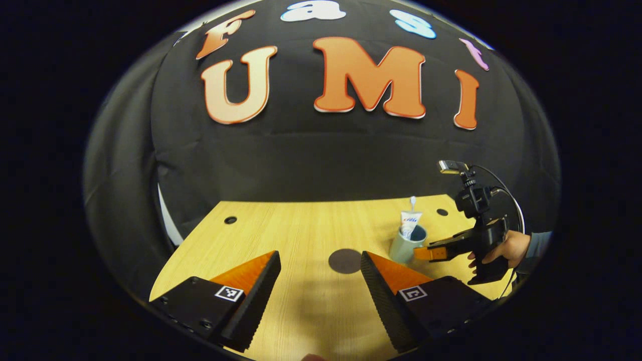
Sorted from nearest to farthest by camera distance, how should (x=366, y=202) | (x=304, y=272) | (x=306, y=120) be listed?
(x=304, y=272), (x=306, y=120), (x=366, y=202)

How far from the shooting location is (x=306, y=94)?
344 millimetres

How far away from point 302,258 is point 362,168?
1.073 ft

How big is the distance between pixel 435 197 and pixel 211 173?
0.850 m

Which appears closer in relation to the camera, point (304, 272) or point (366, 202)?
point (304, 272)

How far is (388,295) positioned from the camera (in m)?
0.066

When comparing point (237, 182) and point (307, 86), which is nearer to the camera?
point (307, 86)

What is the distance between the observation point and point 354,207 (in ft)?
1.653

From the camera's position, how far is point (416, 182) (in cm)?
48.4

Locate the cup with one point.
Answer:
(403,248)

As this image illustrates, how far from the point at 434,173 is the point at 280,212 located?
54.7 cm

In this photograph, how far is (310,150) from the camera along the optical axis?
43.4 cm

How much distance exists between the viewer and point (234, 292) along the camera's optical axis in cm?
6.1

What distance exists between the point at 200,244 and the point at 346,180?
496 millimetres

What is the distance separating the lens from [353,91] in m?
0.339

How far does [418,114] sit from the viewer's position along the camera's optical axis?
0.354 m

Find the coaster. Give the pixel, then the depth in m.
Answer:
(344, 260), 0.310 m

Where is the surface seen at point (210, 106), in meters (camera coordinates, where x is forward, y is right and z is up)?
(0.343, -0.327, 0.260)

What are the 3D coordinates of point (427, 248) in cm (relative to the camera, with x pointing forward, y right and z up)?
(21.0, 18.6, -12.9)
